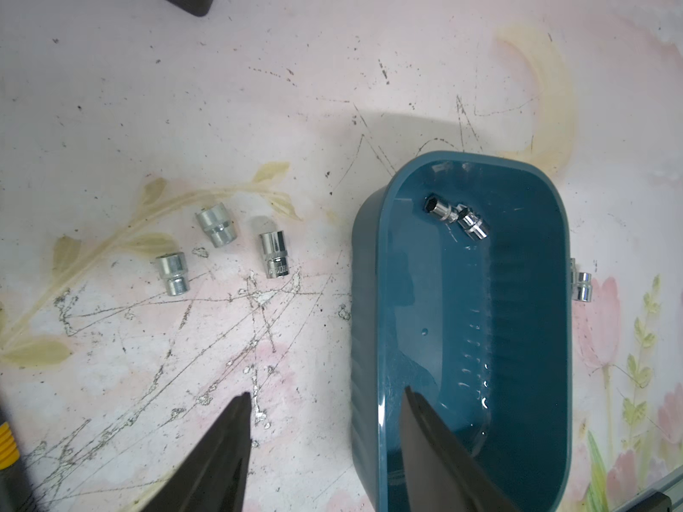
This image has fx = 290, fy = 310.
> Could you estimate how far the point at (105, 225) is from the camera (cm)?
16.4 centimeters or so.
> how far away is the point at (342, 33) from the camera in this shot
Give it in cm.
That's 22.3 centimeters.
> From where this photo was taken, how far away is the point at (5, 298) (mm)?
146 millimeters from the camera.
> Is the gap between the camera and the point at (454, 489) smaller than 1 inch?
nope
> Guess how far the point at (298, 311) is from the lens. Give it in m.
0.211 meters.
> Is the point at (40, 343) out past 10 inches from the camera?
nope
